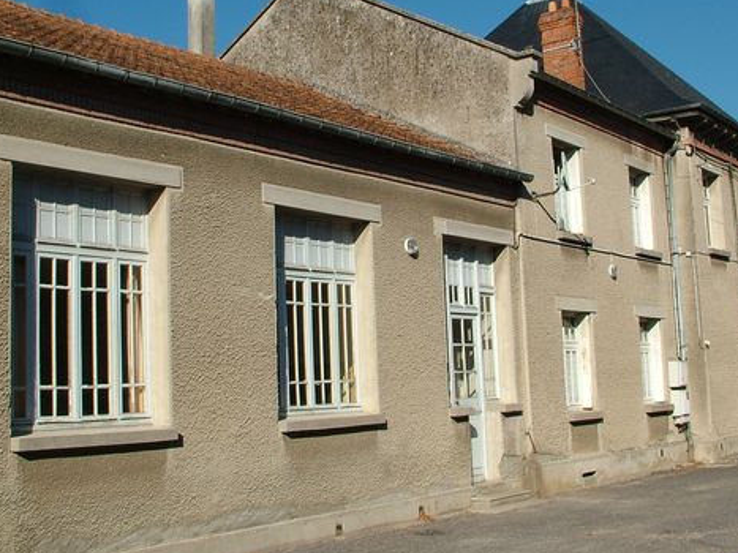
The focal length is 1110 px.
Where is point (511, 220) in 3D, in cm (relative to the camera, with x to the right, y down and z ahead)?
(194, -76, 1505)

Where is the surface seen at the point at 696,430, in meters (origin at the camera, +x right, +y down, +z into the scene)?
(5.71, 2.69, 19.41)

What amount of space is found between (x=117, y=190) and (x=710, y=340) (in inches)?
521

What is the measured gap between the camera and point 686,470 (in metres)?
18.4

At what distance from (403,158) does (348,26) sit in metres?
4.73

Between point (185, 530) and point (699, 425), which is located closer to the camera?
point (185, 530)

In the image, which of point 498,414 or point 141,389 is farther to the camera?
point 498,414

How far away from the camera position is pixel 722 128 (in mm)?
20936

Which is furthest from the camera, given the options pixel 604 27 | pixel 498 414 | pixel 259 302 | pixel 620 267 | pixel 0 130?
pixel 604 27

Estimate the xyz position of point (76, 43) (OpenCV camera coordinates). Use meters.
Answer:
(-2.87, -2.29, 10.81)

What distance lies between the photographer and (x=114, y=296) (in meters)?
9.85

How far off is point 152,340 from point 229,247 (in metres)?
1.26

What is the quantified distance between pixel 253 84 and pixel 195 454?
5106 millimetres

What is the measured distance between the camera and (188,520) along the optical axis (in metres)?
9.95

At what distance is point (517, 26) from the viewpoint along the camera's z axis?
23.2 metres

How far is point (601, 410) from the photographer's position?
54.1 ft

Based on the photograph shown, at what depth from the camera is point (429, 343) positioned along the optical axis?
521 inches

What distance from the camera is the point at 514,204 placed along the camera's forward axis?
595 inches

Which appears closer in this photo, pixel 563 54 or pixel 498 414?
pixel 498 414

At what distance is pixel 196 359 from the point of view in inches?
403

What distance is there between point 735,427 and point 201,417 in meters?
13.5

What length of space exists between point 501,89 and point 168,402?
7.49 meters

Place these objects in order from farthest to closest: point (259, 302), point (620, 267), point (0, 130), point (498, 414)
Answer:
point (620, 267), point (498, 414), point (259, 302), point (0, 130)
